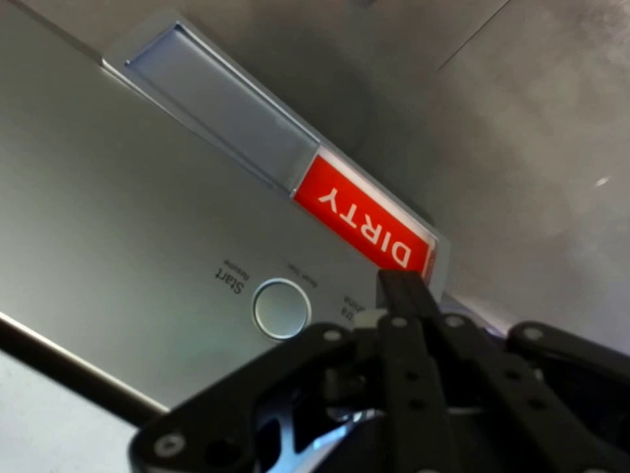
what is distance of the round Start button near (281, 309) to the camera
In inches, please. 6.8 inches
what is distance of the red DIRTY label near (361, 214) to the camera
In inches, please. 8.9 inches
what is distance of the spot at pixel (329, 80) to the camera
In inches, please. 33.8 inches
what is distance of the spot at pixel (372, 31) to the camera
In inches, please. 31.3 inches
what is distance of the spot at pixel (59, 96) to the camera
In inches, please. 6.5 inches
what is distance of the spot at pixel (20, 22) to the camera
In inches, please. 6.7 inches
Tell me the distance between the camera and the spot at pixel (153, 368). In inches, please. 5.8 inches
